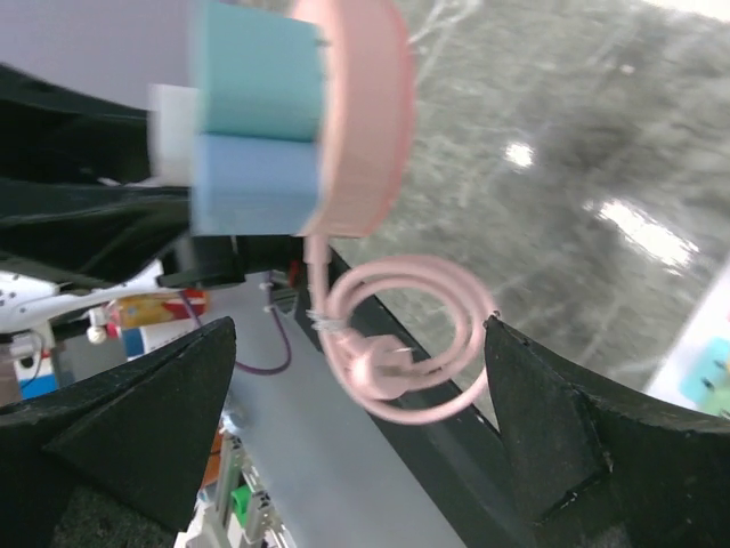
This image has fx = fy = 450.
Along the camera's viewing axis, the spot at pixel column 502, row 257 is 0.319 meters out.
When the spot at pixel column 587, row 461 and the spot at pixel column 238, row 212 are compared by distance to the camera, the closer is the spot at pixel column 587, row 461.
From the camera's viewpoint, the closer of the spot at pixel column 107, row 225 and the spot at pixel column 440, row 372 is the spot at pixel column 107, row 225.
The spot at pixel column 200, row 460 lies at a distance from the spot at pixel column 502, row 257 of about 0.251 meters.
The spot at pixel column 419, row 241 appears at a camera distance of 0.383 meters.
The depth of the spot at pixel column 200, row 460 is 0.118 meters.
A straight line from the spot at pixel column 107, row 225 to the spot at pixel column 587, row 461 would be 0.210 meters long.
